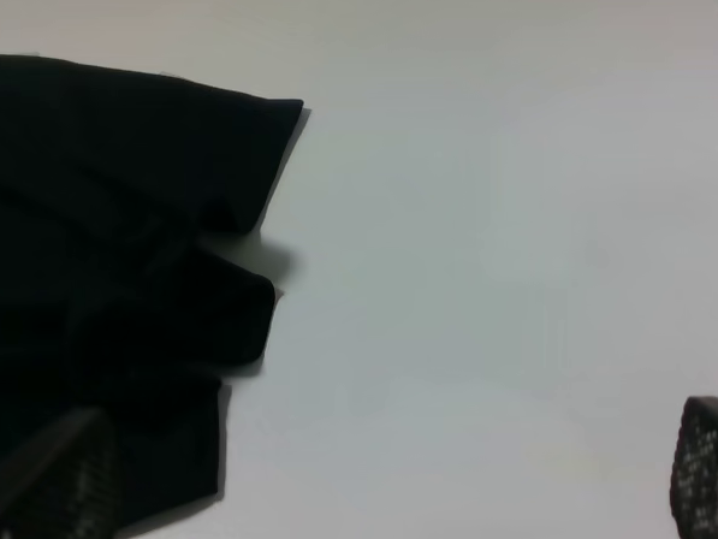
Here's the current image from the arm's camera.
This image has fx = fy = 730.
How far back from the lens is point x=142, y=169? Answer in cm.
49.1 cm
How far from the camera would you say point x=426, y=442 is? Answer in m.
0.386 m
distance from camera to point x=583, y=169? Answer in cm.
49.4 cm
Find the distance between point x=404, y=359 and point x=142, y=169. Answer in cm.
22.0 cm
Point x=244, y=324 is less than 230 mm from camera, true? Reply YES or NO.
NO
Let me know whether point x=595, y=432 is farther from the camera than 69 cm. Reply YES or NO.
NO
